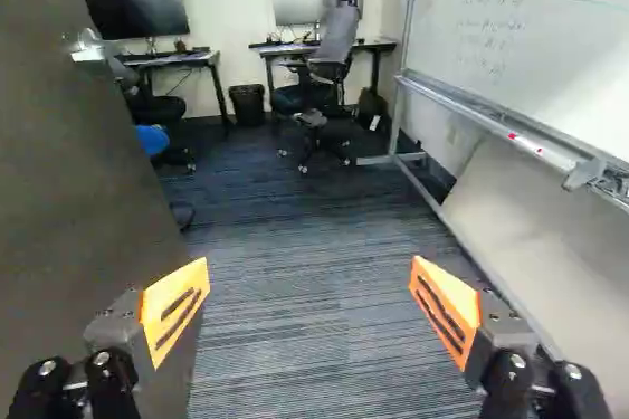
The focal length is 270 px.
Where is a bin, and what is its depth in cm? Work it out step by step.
Pixel: (247, 104)
Edges: (234, 106), (263, 106)
Span in pixels = 263 - 234 = 29 px
Physical span ≈ 30.6 cm
Distance = focal length * physical span / span in pixels = 270 * 30.6 / 29 = 284.9 cm
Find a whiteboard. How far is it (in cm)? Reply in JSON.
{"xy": [541, 26], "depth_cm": 76.3}
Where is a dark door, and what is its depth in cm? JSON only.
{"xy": [38, 205], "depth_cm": 40.2}
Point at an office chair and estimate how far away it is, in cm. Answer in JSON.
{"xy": [329, 48], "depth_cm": 189.9}
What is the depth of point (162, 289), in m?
0.139
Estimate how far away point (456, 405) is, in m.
0.835
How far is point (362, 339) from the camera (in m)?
1.026
